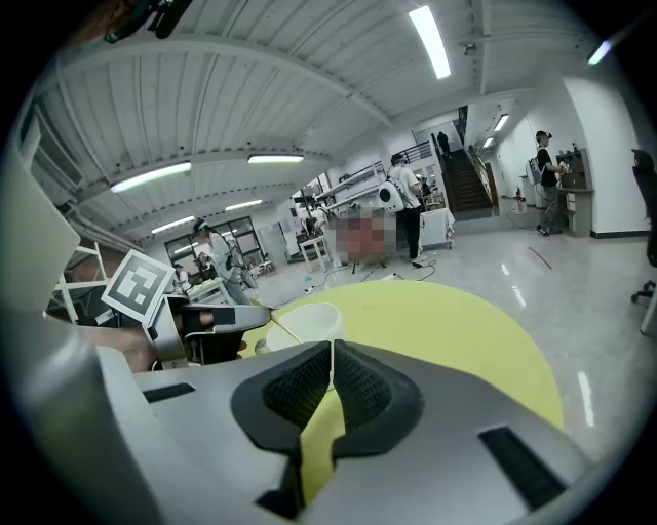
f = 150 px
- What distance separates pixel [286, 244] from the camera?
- Somewhere near 203.4 inches.
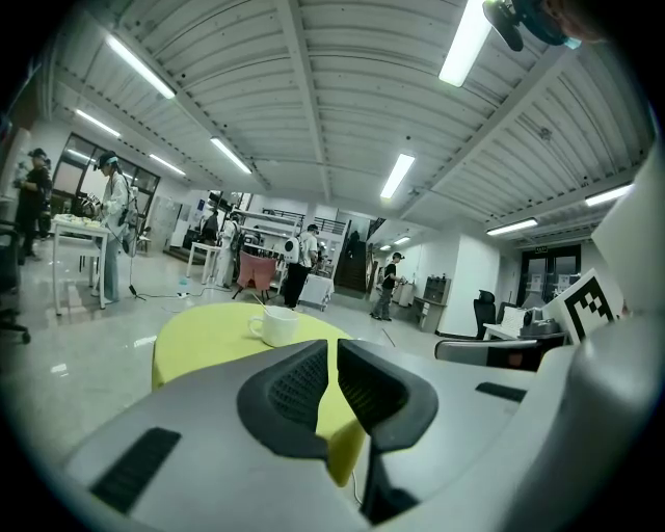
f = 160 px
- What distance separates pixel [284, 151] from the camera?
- Somewhere near 108.1 inches.
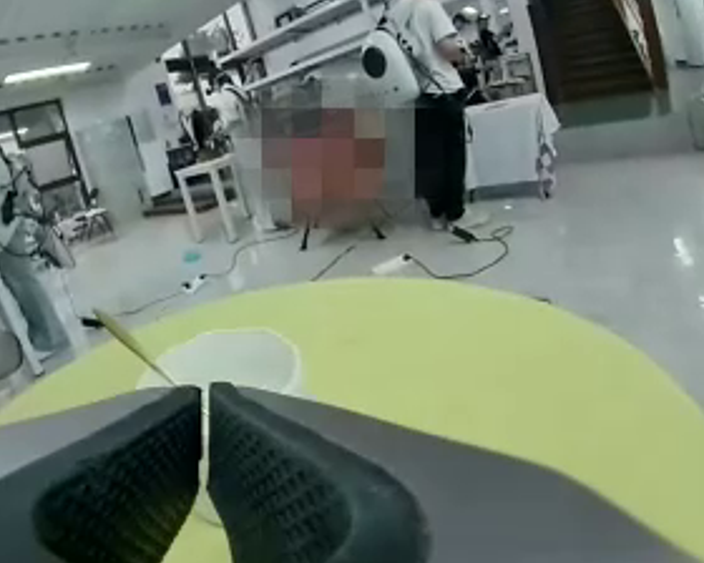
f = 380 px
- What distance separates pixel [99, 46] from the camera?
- Somewhere near 135.0 inches.
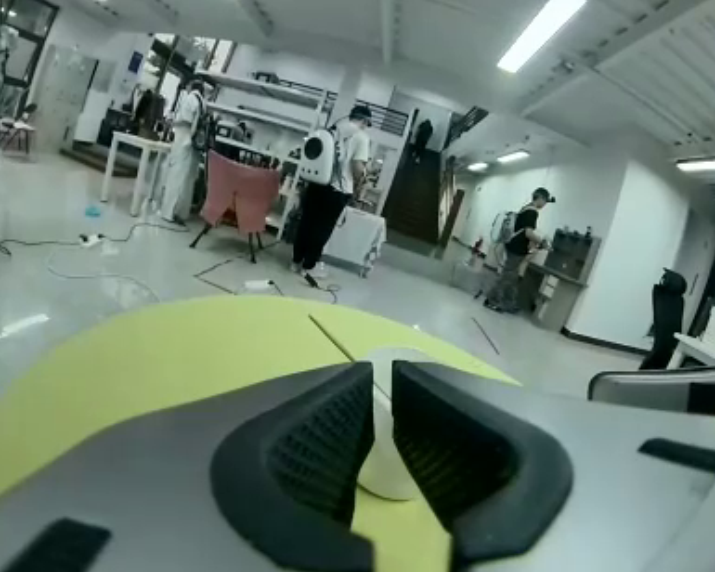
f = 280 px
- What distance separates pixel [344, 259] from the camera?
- Somewhere near 124.1 inches.
